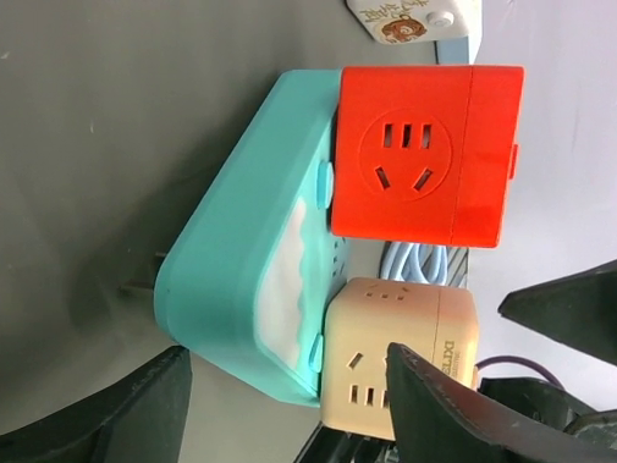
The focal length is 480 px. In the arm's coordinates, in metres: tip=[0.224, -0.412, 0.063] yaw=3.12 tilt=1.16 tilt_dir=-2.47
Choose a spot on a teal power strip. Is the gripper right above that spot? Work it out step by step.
Teal power strip: pixel (254, 269)
Where the gripper would land: (282, 354)
Error right in the picture: about -0.015 m
Error up in the picture: about 0.030 m
Picture right, in the arm's axes = (cos(yaw), sin(yaw)) = (cos(3.12), sin(3.12)) = (-1.000, 0.022)
Picture up, in the arm's axes = (-sin(yaw), cos(yaw)) = (-0.022, -1.000)
Move = error right * picture right + error up * picture up = -0.015 * (-1.000, 0.022) + 0.030 * (-0.022, -1.000) = (0.014, -0.030) m
Goal = tip + move = (0.224, -0.412) + (0.014, -0.030) = (0.238, -0.442) m
Length of the move = sqrt(0.014^2 + (-0.030)^2) = 0.033 m
Lined up (within 0.02 m)? 0.033 >= 0.02, so no
